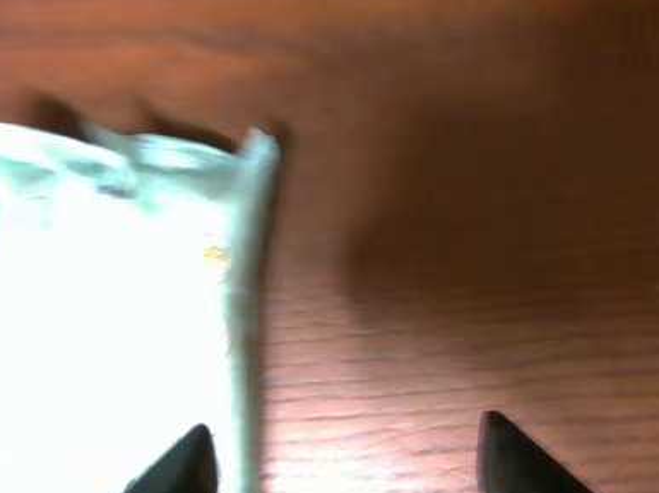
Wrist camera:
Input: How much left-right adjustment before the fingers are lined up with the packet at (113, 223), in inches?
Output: Left 2.6 in.
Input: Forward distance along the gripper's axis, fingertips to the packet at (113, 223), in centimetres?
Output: Approx. 8.0 cm.
